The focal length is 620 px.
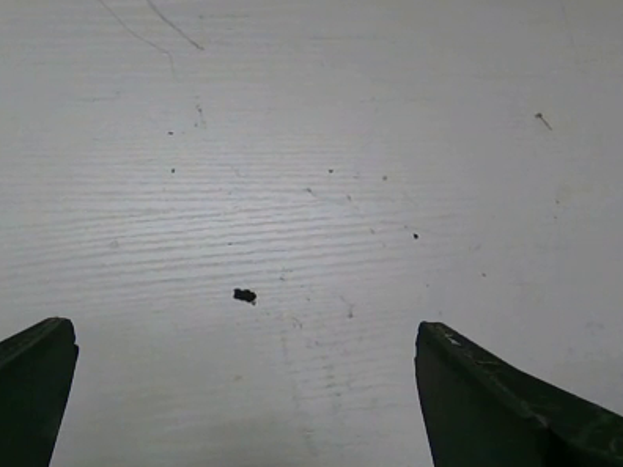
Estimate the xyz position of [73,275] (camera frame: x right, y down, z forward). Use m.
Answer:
(-0.104, 0.019, 0.263)

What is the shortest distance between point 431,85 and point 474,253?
0.086 meters

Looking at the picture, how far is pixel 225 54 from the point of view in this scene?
0.296 m

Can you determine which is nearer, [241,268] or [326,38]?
[241,268]

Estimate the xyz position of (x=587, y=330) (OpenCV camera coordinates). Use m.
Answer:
(0.133, 0.048, 0.307)

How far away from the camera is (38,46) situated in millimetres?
278

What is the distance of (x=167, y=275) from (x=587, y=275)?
0.203 m

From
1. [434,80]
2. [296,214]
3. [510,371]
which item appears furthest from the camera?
[434,80]

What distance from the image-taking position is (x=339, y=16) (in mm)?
311

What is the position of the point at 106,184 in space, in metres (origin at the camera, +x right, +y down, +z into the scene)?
(-0.092, -0.022, 0.273)

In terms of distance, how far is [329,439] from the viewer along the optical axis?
0.272 m

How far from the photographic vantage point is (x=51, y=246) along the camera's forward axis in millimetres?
263

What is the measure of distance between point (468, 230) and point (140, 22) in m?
0.184

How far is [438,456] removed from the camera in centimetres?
13.1

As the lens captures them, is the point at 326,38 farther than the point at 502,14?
No

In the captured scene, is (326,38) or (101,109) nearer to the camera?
(101,109)

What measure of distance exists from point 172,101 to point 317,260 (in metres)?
0.100

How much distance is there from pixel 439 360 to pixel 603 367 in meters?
0.211

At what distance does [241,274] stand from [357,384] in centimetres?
7.2

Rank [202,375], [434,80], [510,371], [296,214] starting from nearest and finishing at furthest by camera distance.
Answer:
[510,371], [202,375], [296,214], [434,80]

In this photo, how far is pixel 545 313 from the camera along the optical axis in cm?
30.4

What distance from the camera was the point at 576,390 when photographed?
0.984 ft

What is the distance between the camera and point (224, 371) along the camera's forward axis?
0.879 ft
